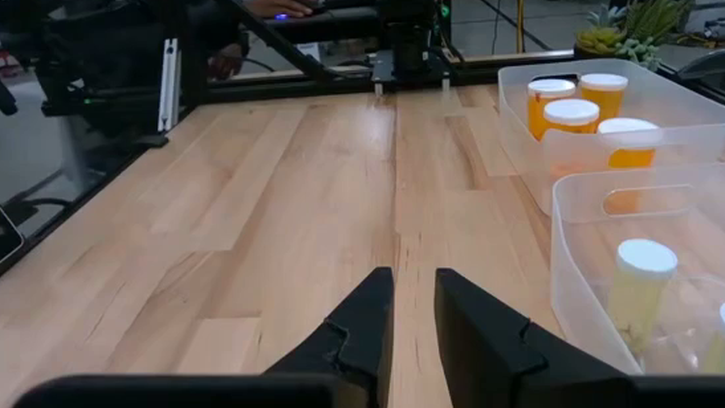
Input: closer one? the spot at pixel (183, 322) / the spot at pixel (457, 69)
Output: spot at pixel (183, 322)
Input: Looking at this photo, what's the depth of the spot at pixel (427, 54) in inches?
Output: 27.2
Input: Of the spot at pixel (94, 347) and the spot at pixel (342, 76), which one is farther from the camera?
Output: spot at pixel (342, 76)
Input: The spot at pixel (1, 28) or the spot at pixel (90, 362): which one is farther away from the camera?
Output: spot at pixel (1, 28)
